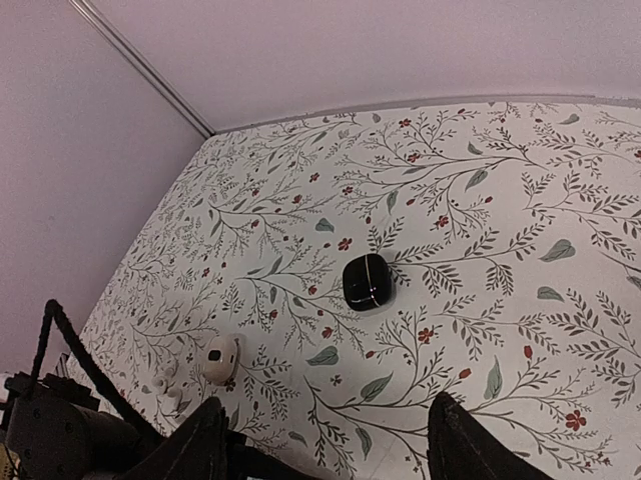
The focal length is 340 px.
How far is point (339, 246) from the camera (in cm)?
37.2
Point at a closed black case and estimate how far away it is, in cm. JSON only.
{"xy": [367, 281], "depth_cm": 29.5}
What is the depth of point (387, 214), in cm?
35.9
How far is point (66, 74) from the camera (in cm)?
59.9
